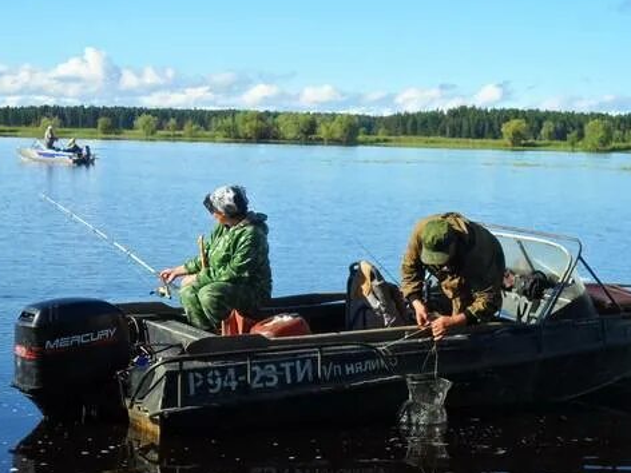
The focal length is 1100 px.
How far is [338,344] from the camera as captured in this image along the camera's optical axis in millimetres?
9372

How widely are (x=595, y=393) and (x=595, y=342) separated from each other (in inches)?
32.7

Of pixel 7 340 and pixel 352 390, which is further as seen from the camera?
pixel 7 340

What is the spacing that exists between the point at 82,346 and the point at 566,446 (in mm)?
4228

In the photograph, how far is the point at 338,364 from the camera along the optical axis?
9.30 meters

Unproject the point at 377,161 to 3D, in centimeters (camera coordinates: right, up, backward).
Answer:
(450, 545, -7895)

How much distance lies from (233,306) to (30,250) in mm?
13447

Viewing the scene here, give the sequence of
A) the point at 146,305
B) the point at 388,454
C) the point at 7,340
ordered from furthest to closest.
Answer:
the point at 7,340
the point at 146,305
the point at 388,454

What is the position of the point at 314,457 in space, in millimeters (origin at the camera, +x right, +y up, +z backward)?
(-4, -1784, -8860)

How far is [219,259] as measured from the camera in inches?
375

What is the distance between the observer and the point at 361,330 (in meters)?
9.92

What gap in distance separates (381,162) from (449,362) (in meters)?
67.2

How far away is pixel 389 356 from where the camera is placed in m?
9.51

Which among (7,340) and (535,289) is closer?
(535,289)

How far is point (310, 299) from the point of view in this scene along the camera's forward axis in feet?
37.1

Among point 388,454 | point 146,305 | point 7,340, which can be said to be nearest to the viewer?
point 388,454

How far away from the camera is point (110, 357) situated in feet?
30.1

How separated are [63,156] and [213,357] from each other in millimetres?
54179

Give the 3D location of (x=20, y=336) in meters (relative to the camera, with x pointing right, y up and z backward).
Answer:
(-2.36, -0.80, -8.87)

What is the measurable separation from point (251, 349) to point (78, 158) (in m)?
53.8

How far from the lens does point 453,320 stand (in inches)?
382

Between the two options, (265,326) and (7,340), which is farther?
(7,340)

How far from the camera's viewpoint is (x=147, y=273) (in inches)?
773
